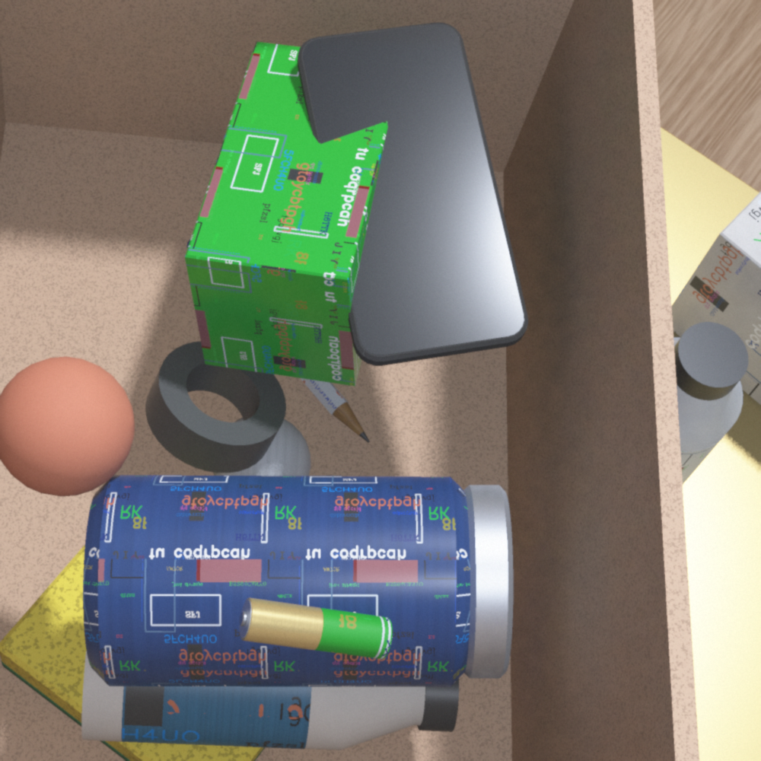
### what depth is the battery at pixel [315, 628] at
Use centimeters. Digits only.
56.9

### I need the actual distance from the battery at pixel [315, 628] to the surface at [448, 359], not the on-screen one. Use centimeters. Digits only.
26.0

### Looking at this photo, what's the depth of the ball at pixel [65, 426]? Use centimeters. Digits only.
58.9

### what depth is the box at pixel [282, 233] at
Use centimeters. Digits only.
66.0

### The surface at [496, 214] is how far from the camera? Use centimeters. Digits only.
68.3

